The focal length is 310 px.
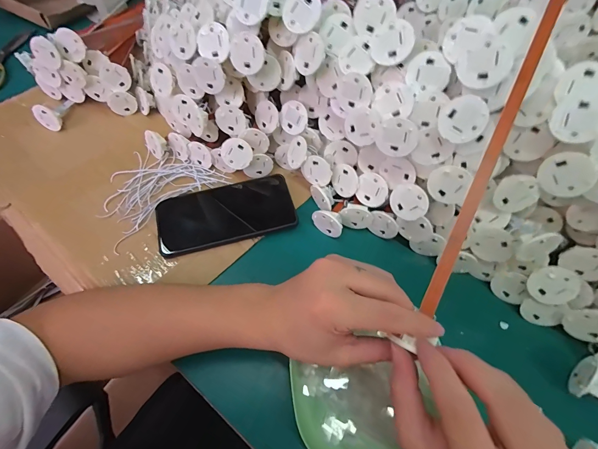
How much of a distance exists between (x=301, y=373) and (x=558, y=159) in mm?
301

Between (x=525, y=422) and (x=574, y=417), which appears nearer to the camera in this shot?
(x=525, y=422)

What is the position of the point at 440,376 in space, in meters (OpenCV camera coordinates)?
(0.083, 0.089, 0.193)

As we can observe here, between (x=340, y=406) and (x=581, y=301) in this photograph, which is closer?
(x=340, y=406)

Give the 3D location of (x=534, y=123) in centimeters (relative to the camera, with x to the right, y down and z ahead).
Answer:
(21.5, -9.4, 29.8)

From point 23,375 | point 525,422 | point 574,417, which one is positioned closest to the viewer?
point 525,422

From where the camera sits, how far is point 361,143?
0.326m

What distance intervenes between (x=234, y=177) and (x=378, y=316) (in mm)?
270

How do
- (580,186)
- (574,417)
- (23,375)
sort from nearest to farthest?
(23,375) → (580,186) → (574,417)

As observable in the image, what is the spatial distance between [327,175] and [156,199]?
216mm

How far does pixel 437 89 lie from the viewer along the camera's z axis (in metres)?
0.293

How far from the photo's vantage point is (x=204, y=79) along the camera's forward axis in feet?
1.108

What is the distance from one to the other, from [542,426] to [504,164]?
0.234m

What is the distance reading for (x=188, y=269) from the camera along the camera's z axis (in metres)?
0.342

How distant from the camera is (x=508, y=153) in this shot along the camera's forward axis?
0.320 m

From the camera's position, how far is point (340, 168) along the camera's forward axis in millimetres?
373

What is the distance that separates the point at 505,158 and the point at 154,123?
1.521 ft

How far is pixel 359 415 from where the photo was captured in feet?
0.954

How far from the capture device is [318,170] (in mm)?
370

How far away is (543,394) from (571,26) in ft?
1.404

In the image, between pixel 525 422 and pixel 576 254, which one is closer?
pixel 525 422

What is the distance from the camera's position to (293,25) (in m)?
0.304

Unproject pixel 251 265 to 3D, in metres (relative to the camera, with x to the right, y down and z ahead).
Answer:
(-0.058, 0.048, 0.367)
